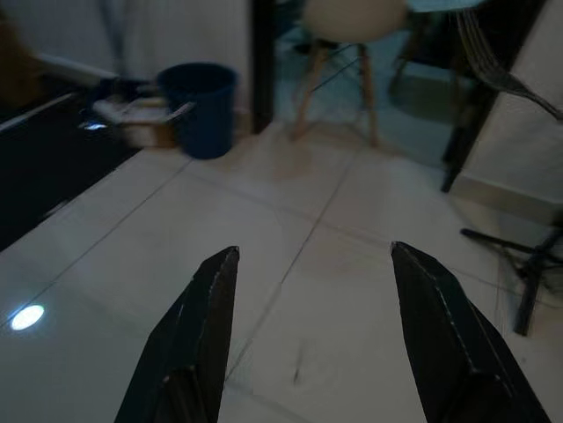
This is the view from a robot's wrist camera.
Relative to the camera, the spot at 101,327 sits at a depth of 34 inches.
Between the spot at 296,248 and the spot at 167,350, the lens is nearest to the spot at 167,350.
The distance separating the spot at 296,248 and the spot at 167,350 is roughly 39 inches.
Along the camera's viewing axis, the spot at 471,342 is 3 inches out.
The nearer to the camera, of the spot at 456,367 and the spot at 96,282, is the spot at 456,367.
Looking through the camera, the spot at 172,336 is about 3 inches away.
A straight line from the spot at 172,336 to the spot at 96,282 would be 40 inches long.
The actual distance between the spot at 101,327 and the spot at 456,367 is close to 38 inches.
